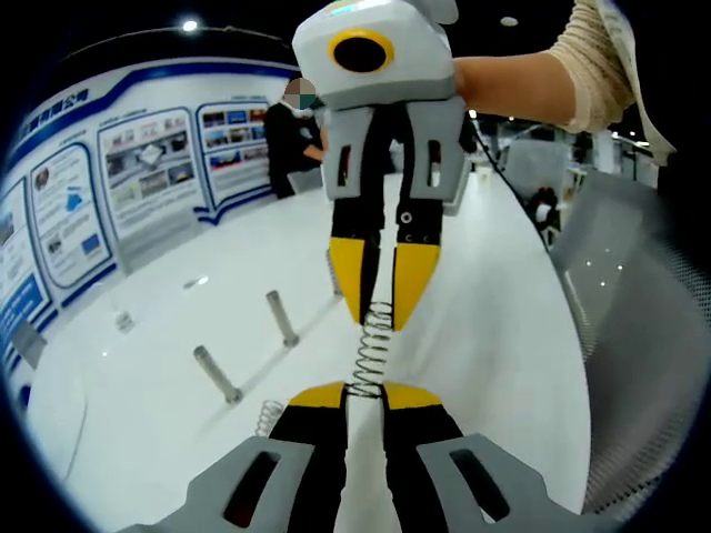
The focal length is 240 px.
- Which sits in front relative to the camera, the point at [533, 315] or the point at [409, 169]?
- The point at [409, 169].
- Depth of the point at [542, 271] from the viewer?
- 25.4cm.
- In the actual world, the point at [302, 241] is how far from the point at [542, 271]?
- 44.7cm.
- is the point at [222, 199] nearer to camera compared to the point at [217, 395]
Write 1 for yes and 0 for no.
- 0
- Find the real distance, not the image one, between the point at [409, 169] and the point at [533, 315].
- 19.7cm.
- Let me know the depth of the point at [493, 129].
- 246.9cm.
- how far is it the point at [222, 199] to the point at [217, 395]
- 227.8cm.
